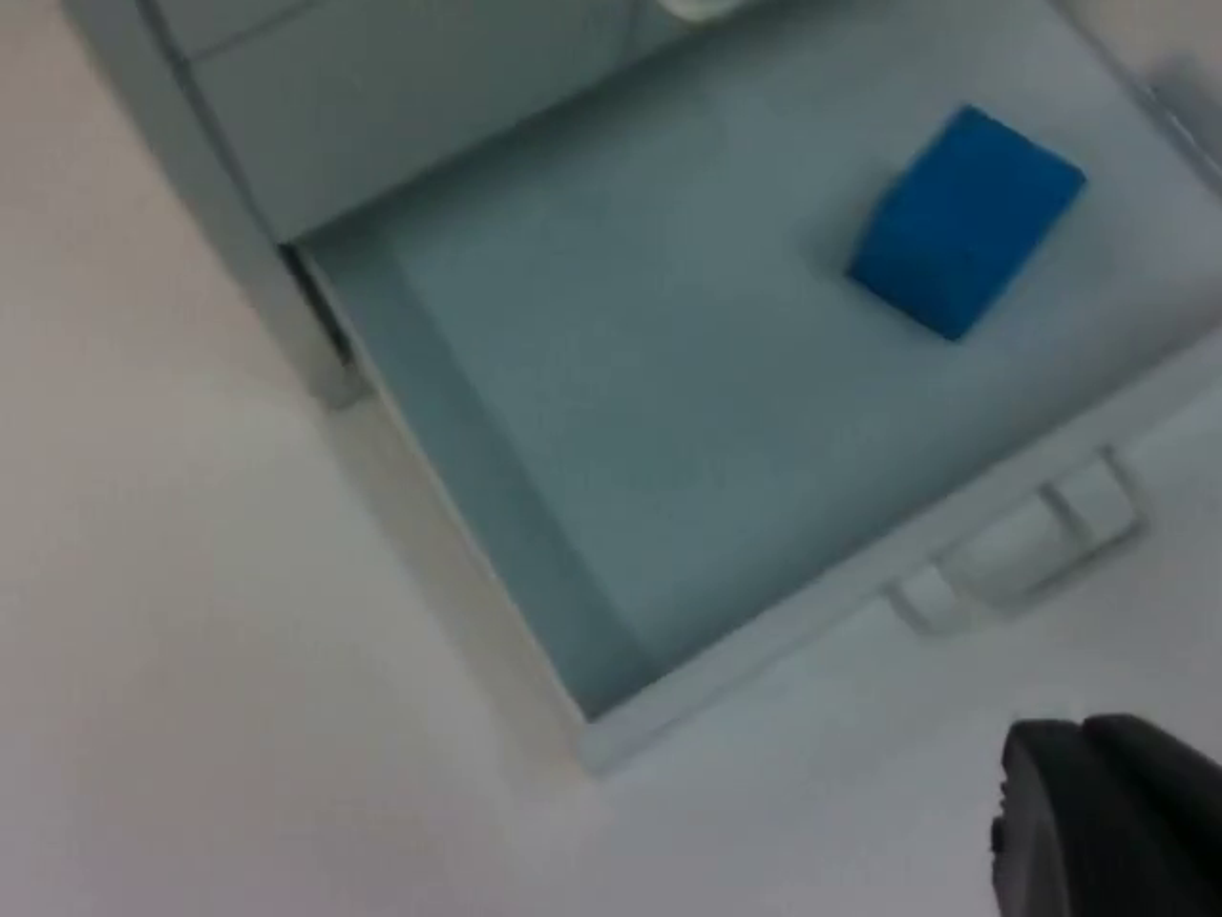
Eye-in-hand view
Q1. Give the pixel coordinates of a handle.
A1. <1022, 553>

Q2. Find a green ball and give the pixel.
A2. I don't see any green ball in this image.

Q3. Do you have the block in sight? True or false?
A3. true

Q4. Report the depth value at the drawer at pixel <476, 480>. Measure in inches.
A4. That's 15.9 in.

